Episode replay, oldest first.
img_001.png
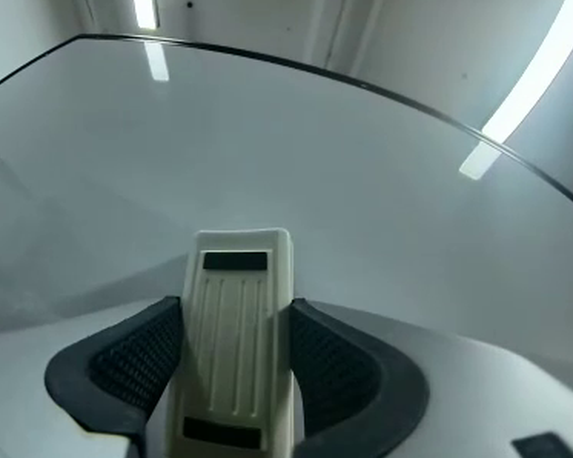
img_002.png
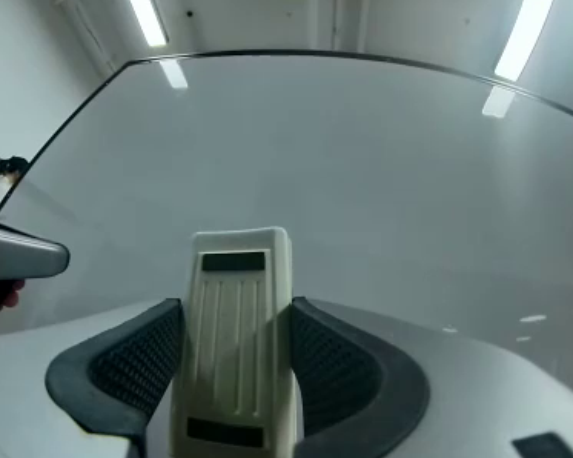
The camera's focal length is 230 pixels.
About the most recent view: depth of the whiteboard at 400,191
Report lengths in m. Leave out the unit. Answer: 0.227
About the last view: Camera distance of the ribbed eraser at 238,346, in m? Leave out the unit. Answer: 0.094
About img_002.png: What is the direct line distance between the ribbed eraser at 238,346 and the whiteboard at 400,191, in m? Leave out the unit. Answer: 0.206
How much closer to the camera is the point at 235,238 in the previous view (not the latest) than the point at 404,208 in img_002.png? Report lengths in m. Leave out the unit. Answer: 0.113
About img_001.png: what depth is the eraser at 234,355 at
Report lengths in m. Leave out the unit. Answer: 0.093
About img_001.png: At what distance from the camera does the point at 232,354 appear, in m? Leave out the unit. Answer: 0.093
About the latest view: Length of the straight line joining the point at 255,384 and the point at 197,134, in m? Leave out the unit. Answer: 0.288
